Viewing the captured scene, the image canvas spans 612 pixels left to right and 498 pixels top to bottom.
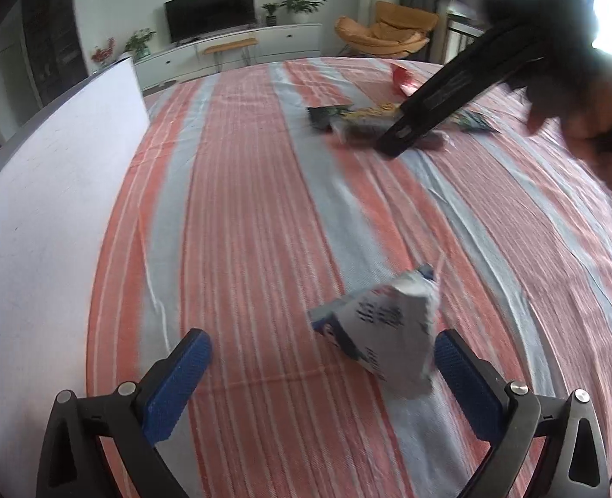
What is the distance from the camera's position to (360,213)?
0.517 feet

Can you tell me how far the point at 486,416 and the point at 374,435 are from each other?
0.158 feet

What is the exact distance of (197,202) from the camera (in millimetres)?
171

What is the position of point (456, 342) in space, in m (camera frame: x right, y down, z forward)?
(0.057, 0.036, 0.086)

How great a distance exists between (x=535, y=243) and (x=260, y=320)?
0.626ft

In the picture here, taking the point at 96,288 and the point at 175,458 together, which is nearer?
the point at 175,458

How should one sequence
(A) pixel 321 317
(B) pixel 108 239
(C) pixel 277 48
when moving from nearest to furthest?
(A) pixel 321 317
(B) pixel 108 239
(C) pixel 277 48

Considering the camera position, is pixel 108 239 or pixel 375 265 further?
pixel 108 239

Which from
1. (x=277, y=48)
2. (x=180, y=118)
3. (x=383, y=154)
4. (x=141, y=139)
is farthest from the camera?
(x=277, y=48)

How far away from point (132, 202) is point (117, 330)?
109 millimetres

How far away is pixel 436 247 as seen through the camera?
140 mm

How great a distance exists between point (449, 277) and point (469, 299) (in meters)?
0.017

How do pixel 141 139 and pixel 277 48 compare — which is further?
pixel 277 48

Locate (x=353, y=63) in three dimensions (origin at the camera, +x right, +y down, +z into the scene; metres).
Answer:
(0.079, -0.333, 0.386)

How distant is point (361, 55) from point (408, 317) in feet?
7.438

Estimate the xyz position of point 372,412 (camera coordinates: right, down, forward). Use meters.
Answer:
(0.026, 0.067, 0.092)

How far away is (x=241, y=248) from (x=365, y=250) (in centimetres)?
6.9

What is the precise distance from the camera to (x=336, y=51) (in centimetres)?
210.4

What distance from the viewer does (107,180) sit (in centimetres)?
17.3

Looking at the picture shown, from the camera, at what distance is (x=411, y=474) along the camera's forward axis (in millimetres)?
72

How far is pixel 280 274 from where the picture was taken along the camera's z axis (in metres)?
0.135

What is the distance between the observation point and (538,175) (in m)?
0.189

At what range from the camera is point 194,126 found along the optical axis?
0.812ft
